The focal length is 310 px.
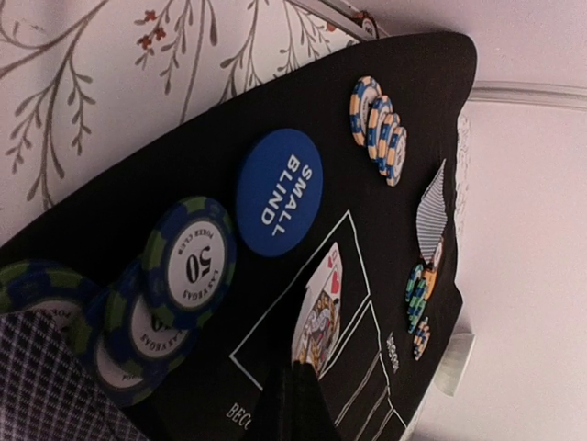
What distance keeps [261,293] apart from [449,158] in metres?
0.28

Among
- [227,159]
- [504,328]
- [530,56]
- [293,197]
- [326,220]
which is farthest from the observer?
[504,328]

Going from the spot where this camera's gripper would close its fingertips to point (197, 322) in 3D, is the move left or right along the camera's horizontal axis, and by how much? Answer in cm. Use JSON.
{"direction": "left", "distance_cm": 2.9}

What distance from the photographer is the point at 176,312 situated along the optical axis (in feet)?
0.26

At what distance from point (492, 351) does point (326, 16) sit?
1.998 feet

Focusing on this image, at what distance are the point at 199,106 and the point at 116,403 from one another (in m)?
0.09

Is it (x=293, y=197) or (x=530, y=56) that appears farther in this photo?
(x=530, y=56)

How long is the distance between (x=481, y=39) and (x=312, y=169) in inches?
11.12

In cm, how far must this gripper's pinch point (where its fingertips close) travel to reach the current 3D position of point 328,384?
10.5

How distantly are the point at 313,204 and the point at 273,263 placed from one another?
0.03m

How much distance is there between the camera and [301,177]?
0.395 feet

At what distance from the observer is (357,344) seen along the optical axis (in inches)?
7.96

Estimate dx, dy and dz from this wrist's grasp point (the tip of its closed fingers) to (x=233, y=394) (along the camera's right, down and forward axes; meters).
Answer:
(-0.024, 0.022, 0.021)

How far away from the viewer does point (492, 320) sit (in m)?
0.47

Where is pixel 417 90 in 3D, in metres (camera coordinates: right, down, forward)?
(0.092, -0.092, 0.203)

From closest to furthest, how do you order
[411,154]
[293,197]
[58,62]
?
[58,62] < [293,197] < [411,154]

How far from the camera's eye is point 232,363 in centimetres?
11.2

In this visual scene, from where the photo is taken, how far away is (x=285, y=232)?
12.1 centimetres

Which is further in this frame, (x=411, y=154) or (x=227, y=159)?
(x=411, y=154)

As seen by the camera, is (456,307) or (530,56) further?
(456,307)

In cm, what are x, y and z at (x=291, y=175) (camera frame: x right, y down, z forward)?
(0.0, -1.5, 11.5)

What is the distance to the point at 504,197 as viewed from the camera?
43.7 centimetres

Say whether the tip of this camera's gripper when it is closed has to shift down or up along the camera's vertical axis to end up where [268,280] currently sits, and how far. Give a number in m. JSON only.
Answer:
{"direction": "up", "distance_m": 0.026}

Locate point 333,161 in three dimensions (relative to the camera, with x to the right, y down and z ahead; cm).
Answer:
(2.0, -2.6, 14.5)

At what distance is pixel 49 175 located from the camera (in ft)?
0.19

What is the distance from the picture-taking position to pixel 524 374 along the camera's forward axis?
0.43 meters

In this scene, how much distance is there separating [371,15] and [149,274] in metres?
0.28
